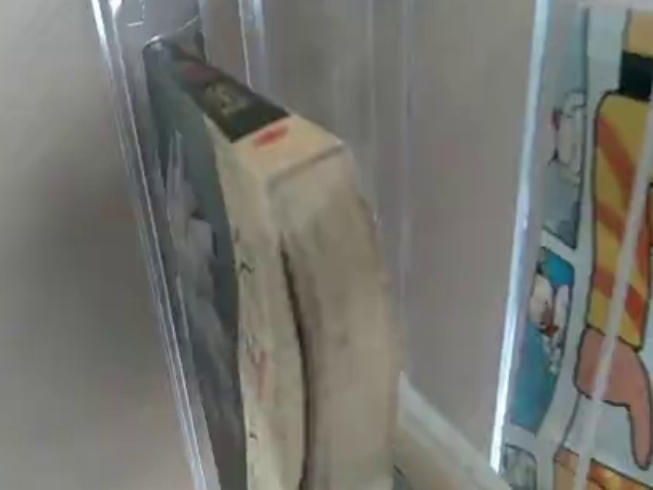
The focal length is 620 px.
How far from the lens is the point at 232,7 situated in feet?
0.886

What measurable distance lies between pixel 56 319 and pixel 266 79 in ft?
0.528

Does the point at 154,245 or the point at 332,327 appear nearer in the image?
the point at 332,327

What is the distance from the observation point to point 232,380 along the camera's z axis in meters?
0.120

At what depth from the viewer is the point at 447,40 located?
29.6cm

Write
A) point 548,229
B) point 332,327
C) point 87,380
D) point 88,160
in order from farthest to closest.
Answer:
1. point 87,380
2. point 88,160
3. point 548,229
4. point 332,327

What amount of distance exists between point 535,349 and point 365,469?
72 mm

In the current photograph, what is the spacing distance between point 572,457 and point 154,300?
224 mm

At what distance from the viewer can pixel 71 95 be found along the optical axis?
10.60 inches

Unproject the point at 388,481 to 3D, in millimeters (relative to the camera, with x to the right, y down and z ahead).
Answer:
(10, 38, 99)

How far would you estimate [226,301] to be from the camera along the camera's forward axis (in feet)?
0.388

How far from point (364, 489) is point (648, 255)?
67mm

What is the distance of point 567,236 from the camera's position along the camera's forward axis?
137 mm

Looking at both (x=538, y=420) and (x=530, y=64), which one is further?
(x=530, y=64)

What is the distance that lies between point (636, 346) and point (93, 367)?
0.275m

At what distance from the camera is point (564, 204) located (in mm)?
135

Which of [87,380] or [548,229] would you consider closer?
[548,229]

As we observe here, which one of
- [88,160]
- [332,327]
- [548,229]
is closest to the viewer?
[332,327]

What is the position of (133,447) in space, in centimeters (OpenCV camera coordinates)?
(-11.4, 12.0, 34.7)

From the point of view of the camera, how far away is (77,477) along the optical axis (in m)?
0.348

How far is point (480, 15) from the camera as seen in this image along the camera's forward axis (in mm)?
295

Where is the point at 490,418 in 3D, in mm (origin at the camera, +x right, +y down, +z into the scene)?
(100, 108, 388)

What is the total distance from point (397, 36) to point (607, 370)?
7.85 inches
